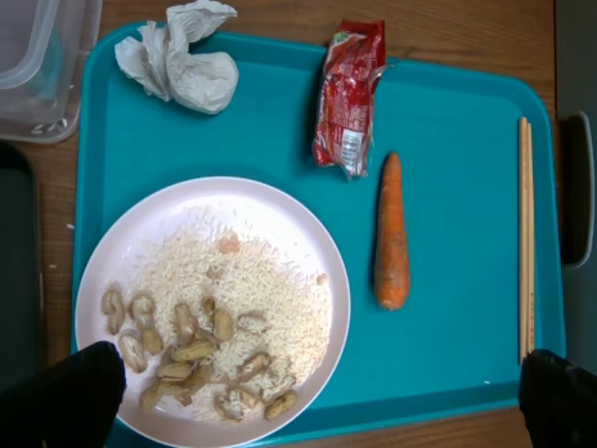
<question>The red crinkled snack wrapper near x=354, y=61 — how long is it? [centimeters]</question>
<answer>roughly 11.6 cm</answer>
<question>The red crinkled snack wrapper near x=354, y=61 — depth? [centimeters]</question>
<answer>roughly 33.8 cm</answer>
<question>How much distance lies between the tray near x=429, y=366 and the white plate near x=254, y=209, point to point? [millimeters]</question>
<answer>roughly 203 mm</answer>
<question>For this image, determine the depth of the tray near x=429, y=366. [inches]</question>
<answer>roughly 14.2 in</answer>
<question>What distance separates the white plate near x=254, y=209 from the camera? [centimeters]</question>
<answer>roughly 31.2 cm</answer>
